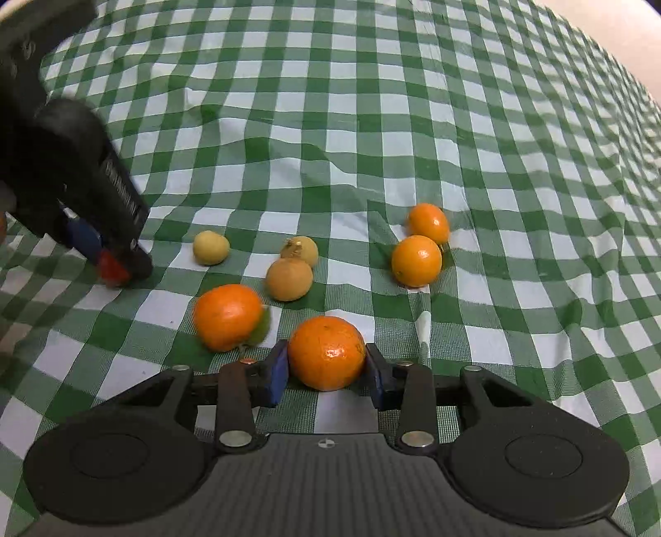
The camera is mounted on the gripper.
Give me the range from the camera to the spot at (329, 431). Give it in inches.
5.1 in
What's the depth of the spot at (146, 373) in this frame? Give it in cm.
14.5 cm
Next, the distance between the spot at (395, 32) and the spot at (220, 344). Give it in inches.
17.9 in
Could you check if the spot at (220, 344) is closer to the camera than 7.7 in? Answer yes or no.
yes
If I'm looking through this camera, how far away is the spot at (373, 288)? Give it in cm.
22.3 cm
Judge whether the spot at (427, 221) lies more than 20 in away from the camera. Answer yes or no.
no
